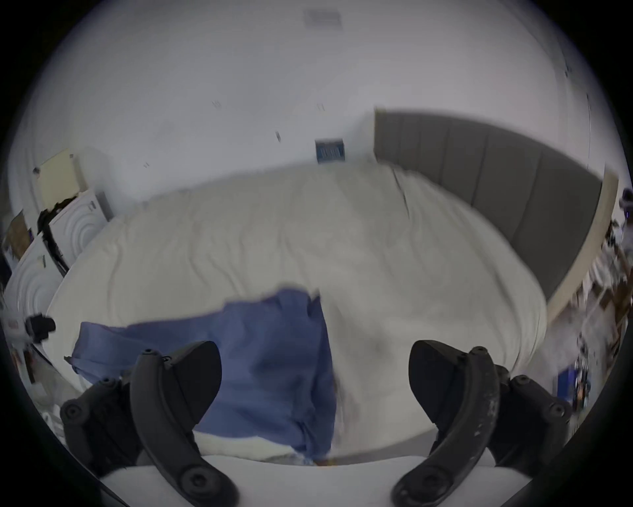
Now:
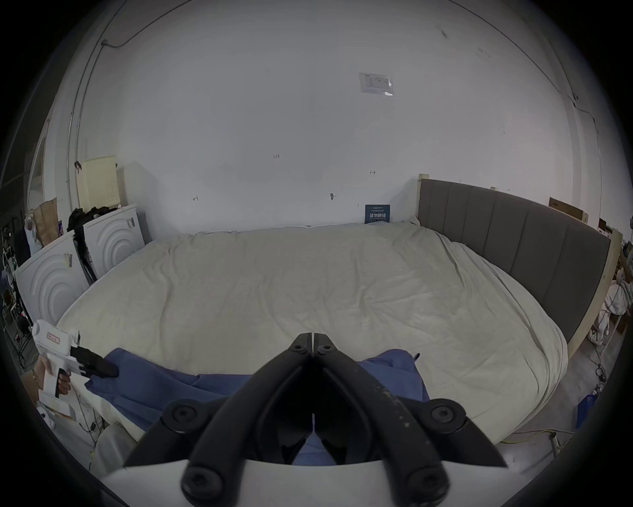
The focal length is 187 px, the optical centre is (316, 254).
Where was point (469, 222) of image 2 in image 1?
[424, 151]
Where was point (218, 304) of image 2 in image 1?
[153, 260]
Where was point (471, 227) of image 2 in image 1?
[426, 156]
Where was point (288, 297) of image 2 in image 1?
[211, 241]
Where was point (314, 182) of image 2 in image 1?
[258, 124]
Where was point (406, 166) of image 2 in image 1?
[359, 100]
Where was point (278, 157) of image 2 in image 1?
[219, 105]
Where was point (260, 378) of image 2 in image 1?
on the gripper
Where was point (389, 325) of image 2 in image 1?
[304, 261]
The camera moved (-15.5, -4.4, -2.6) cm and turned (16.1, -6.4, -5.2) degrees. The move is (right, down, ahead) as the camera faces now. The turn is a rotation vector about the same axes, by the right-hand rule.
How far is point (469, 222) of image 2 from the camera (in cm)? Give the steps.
Match in image 1: (424, 151)
Lens distortion: too large to triangulate
Depth: about 61.1 cm
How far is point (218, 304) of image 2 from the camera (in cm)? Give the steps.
Match in image 1: (153, 260)
Lens distortion: too large to triangulate
Depth: about 47.1 cm
